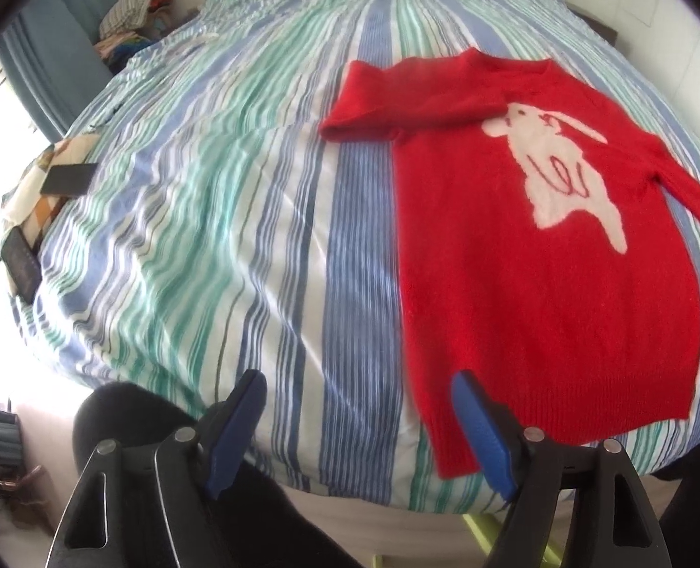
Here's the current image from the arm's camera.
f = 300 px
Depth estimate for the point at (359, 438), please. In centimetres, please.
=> 17 cm
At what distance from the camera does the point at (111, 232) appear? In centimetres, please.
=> 27 cm
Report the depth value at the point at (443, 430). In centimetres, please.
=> 15 cm
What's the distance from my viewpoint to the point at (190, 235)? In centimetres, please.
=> 24 cm
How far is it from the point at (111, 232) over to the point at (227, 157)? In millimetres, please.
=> 172 mm
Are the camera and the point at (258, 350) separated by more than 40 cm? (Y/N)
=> N
